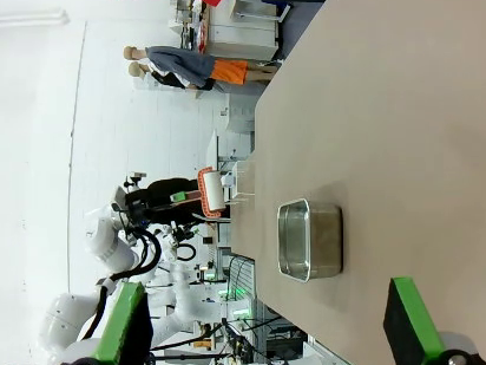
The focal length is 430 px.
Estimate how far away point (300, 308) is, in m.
0.810
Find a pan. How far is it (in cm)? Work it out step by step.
Location: (309, 238)
Edge pixels: (310, 201), (310, 280)
Size in the image = 280 - 201 = 79 px
Physical size ≈ 11.4 cm
Distance = focal length · physical size / size in the image = 430 · 11.4 / 79 = 62.1 cm
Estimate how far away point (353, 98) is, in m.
0.599
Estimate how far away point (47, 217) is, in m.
4.553
